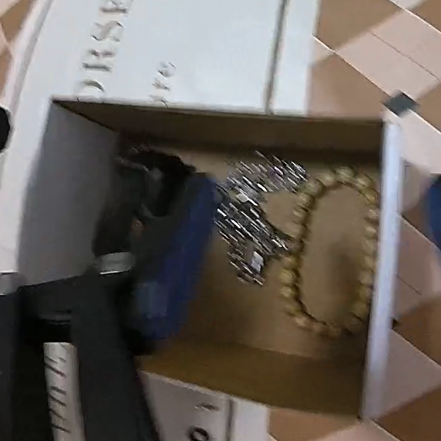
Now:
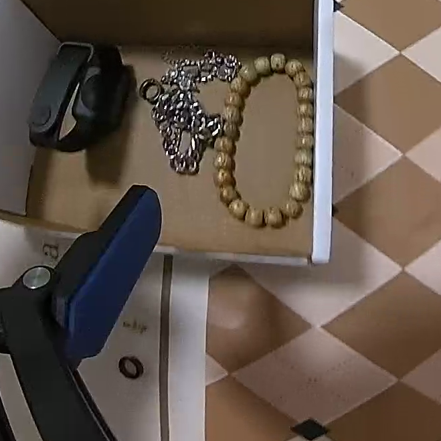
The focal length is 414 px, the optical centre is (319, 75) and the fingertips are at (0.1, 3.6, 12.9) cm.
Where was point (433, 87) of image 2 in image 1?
out of view
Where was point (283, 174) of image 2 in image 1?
[346, 290]
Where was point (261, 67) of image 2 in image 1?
[327, 181]
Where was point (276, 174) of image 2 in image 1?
[339, 288]
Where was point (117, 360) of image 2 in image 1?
[187, 428]
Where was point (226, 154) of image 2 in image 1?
[291, 271]
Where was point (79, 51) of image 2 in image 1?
[140, 174]
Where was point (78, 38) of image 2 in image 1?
[137, 141]
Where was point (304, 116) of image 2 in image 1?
[369, 237]
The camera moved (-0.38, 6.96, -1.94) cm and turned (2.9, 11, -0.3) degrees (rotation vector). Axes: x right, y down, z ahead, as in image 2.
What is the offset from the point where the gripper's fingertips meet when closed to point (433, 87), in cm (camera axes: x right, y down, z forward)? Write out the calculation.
Match in image 1: out of view, so can't triangulate
Depth ≈ 22.7 cm
Right of the camera ≈ 6.4 cm
Down from the camera ≈ 0.7 cm
Offset = (right, down, depth) - fingertips = (6.4, 0.7, 22.7) - (0.1, 3.6, 12.9) = (6.3, -2.9, 9.8) cm
Between the fingers? no
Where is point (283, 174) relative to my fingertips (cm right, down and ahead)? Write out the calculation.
Match in image 1: (346, 290)
Lens distortion: too large to triangulate
Depth ≈ 20.4 cm
Right of the camera = (x - centre x) * depth / focal length = (283 - 319) * 20.4 / 414 = -1.8 cm
Down from the camera = (y - centre y) * depth / focal length = (174 - 75) * 20.4 / 414 = 4.9 cm
Offset = (right, down, depth) - fingertips = (-1.8, 4.9, 20.4) - (0.1, 3.6, 12.9) = (-1.9, 1.3, 7.5) cm
Between the fingers? no
